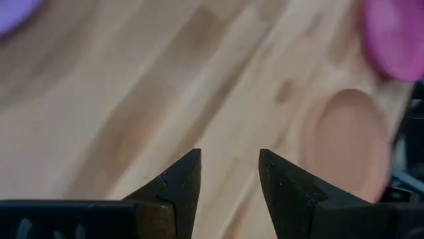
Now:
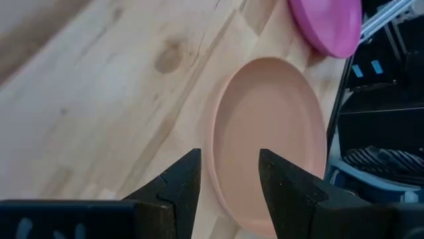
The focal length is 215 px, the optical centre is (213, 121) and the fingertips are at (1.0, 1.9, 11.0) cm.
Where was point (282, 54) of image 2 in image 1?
[356, 83]
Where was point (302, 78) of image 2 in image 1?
[371, 101]
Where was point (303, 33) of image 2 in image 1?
[374, 63]
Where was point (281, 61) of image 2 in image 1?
[356, 91]
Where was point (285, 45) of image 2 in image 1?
[358, 74]
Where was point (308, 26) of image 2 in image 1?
[379, 60]
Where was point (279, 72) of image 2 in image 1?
[355, 99]
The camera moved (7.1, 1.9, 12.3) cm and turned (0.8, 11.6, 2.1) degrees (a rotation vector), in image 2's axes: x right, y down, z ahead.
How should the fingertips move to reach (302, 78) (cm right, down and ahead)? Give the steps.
In image 1: (371, 101)
Lens distortion: small
Without the rotation = (371, 101) rotated by (-0.8, -11.6, -2.1) degrees = (311, 102)
Parallax in y = 102 − 78 = 24 px
Pixels from centre = 102 − 121 = -19 px
Depth = (focal length × move down − pixels from centre × move ahead) / parallax = (215 × 1.9 − (-19) × 12.3) / 24 = (408.5 − (-233.7)) / 24 = 642.2 / 24 = 26.8 cm
Right of the camera = (x − centre x) × depth / focal length = (302 − 213) × 26.8 / 215 = 11.1 cm
Down from the camera = (y − centre y) × depth / focal length = (78 − 121) × 26.8 / 215 = -5.4 cm
From the fingertips = (right, down, depth) − fingertips = (11.1, -5.4, 26.8) − (1.0, 1.9, 11.0) = (10.1, -7.3, 15.8) cm
Would closing now pinch that exact spot? no
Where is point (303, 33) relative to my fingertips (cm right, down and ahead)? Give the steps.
In image 1: (374, 63)
Lens distortion: small
Without the rotation = (374, 63) rotated by (-0.8, -11.6, -2.1) degrees = (312, 68)
Parallax in y = 68 − 33 = 35 px
Pixels from centre = 68 − 121 = -53 px
Depth = (focal length × move down − pixels from centre × move ahead) / parallax = (215 × 1.9 − (-53) × 12.3) / 35 = (408.5 − (-651.9)) / 35 = 1060.4 / 35 = 30.3 cm
Right of the camera ≈ 12.9 cm
Down from the camera ≈ -12.5 cm
From the fingertips = (right, down, depth) − fingertips = (12.9, -12.5, 30.3) − (1.0, 1.9, 11.0) = (11.9, -14.4, 19.3) cm
Would closing now pinch that exact spot? no
